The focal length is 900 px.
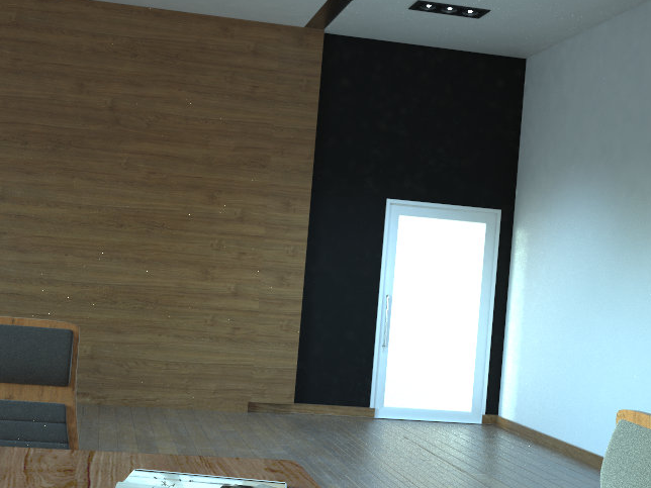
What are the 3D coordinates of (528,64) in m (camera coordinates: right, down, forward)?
(2.03, -1.81, 9.26)

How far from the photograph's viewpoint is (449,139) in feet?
29.8

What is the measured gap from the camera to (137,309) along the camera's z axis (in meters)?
8.21

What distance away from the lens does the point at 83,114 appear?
8116 millimetres

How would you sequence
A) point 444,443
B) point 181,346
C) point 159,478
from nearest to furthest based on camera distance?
point 159,478
point 444,443
point 181,346

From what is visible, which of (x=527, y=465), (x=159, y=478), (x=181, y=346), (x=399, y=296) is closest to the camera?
(x=159, y=478)

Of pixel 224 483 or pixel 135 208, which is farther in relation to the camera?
pixel 135 208

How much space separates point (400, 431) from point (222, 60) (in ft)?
12.6

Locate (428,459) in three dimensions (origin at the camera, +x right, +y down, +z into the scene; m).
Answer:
(0.79, 1.67, 6.99)

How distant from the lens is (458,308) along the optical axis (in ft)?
29.9

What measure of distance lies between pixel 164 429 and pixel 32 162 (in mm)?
2770

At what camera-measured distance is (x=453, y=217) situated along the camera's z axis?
9.09 metres

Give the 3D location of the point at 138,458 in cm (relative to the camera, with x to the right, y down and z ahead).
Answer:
(-51, 59, 240)

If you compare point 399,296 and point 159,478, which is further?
point 399,296

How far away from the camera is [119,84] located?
8.20m

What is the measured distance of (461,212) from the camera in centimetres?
911

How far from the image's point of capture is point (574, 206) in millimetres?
8103

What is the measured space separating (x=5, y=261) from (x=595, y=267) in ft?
16.9

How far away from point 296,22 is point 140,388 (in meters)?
3.74

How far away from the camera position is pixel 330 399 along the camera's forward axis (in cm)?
874

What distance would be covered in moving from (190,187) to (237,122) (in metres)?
0.76

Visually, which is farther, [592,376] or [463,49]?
[463,49]

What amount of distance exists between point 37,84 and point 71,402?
5859 millimetres
